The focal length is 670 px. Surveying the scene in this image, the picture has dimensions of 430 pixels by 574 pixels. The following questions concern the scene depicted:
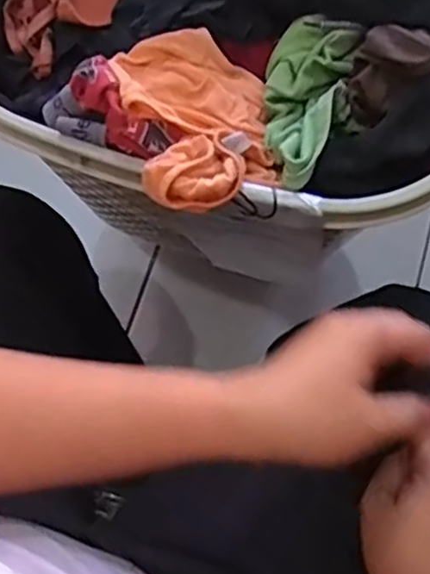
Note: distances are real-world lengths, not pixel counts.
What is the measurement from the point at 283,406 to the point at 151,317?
732mm

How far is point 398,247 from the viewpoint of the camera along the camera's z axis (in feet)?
3.521

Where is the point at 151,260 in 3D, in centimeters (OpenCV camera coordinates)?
(-10.0, -4.2, 104.9)

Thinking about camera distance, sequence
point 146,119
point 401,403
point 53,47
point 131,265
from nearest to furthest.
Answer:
point 401,403 < point 146,119 < point 53,47 < point 131,265

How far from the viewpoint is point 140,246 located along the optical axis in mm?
1043

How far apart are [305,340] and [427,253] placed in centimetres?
76.3

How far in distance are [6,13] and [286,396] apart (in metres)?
0.432

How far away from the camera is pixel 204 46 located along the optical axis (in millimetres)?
491

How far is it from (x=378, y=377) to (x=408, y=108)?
210 mm

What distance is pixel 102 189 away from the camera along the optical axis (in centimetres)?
62.1

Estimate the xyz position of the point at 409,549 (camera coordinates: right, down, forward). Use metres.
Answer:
(0.109, 0.147, 0.392)

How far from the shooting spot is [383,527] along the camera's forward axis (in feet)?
1.310

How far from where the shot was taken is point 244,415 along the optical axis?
34.4 centimetres

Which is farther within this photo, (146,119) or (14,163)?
(14,163)

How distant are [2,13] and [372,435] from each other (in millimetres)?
470

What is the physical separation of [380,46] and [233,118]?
0.391 feet

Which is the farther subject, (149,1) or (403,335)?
(149,1)

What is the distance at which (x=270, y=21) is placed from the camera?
0.497 metres

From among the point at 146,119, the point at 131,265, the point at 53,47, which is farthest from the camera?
the point at 131,265

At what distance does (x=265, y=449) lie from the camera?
347 mm

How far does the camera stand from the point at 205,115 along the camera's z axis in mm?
491

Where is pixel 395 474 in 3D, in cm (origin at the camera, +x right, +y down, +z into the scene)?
(11.0, 11.4, 42.4)
